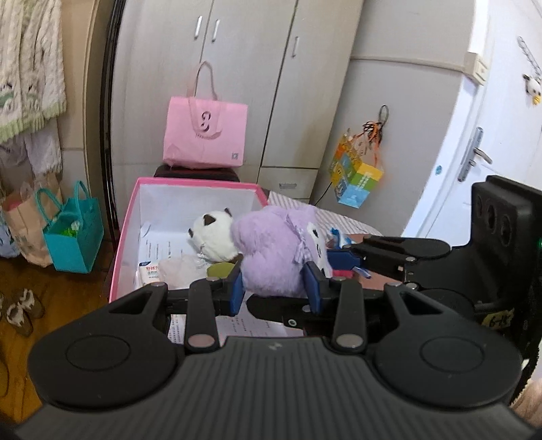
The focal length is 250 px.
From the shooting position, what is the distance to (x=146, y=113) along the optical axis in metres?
0.879

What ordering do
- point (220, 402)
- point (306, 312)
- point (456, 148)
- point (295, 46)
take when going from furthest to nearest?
point (295, 46)
point (456, 148)
point (306, 312)
point (220, 402)

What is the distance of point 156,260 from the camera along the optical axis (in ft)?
1.194

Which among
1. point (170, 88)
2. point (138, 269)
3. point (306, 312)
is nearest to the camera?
point (306, 312)

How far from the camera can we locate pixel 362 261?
199mm

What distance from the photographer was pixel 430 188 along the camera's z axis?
74.3cm

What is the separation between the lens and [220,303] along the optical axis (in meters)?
0.100

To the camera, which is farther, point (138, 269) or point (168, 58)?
point (168, 58)

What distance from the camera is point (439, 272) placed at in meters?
0.142

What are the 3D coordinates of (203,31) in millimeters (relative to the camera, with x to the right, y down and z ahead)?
(-273, -692, 781)

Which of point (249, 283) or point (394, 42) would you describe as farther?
point (394, 42)

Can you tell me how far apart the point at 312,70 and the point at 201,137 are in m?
0.598

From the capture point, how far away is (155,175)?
2.963 feet

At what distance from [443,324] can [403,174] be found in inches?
35.25

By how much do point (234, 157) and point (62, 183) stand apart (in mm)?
914

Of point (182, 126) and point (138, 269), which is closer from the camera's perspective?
point (138, 269)

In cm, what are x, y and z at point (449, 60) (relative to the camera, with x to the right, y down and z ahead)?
(58.5, -49.5, 57.7)

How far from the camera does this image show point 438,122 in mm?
670

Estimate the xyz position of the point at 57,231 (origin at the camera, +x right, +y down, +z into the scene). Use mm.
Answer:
(-870, 92, 739)

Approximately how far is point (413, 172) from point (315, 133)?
0.583 metres

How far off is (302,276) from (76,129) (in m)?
1.229

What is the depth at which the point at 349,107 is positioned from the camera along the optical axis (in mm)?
1148

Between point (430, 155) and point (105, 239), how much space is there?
148.1 centimetres
